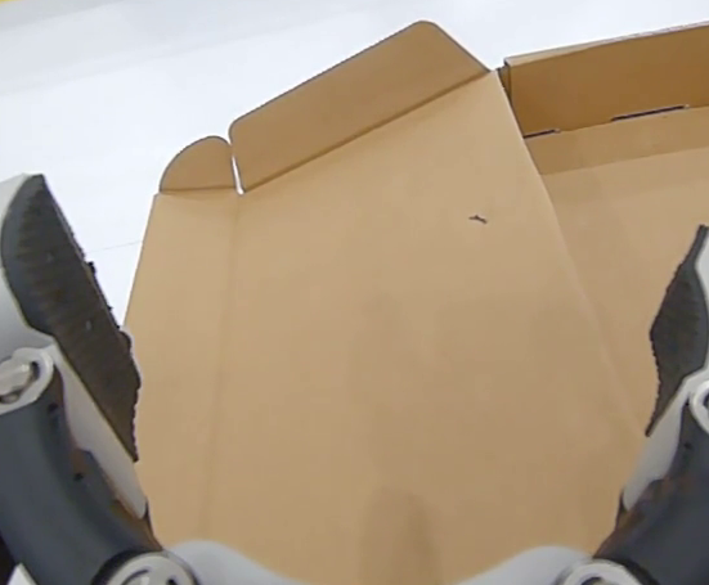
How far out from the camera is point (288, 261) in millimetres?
385

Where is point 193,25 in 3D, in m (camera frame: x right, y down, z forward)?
(-0.560, -0.919, 2.029)

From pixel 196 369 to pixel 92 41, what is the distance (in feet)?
7.057

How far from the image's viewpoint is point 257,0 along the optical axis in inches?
80.57

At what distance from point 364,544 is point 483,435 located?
66 mm

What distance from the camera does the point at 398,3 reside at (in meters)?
1.871

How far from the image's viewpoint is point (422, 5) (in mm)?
1837

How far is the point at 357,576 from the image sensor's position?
264 millimetres

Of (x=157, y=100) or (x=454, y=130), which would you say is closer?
(x=454, y=130)

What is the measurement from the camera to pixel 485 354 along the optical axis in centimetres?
28.6

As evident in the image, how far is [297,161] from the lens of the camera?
16.82 inches

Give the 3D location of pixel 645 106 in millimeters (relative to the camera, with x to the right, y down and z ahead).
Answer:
(208, -131, 419)

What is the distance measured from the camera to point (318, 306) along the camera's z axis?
35.3 cm

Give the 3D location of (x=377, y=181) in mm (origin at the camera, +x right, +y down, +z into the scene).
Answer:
(15, -69, 383)

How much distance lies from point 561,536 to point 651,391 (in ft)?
0.359

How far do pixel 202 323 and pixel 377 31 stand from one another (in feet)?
5.386

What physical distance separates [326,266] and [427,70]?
14.4 centimetres

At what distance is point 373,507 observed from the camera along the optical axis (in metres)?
0.276

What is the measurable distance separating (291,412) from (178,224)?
181mm

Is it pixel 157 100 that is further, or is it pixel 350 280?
pixel 157 100
